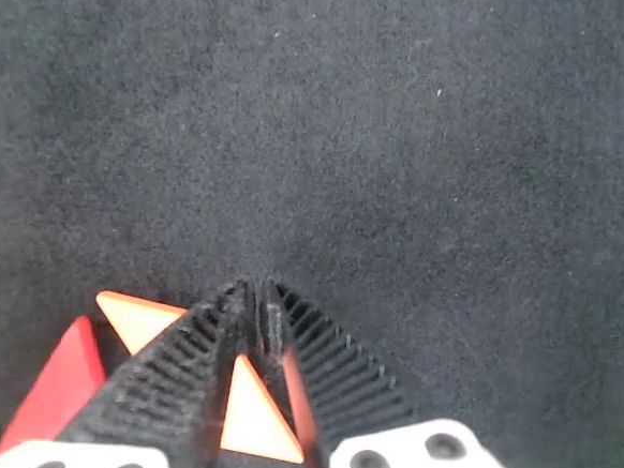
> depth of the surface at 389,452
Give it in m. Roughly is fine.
That's 0.08 meters.
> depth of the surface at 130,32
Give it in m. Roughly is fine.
That's 0.13 meters.
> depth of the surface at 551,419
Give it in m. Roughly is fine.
That's 0.15 meters.
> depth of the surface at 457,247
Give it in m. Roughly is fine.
That's 0.14 meters.
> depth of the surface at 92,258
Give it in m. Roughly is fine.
That's 0.14 meters.
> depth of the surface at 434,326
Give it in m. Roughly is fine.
That's 0.15 meters.
